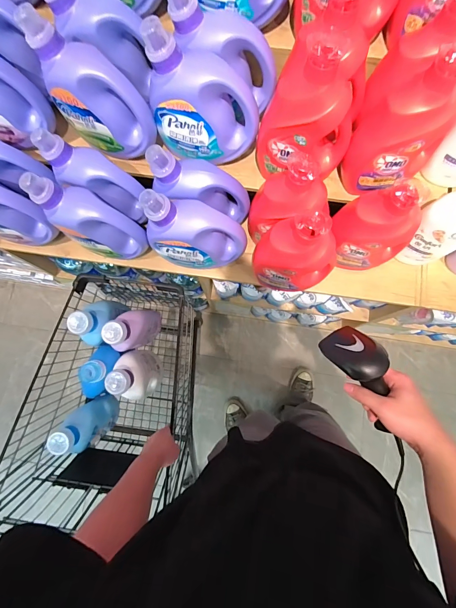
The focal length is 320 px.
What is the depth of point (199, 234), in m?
0.68
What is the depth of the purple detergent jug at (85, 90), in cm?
67.2
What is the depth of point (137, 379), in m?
0.92
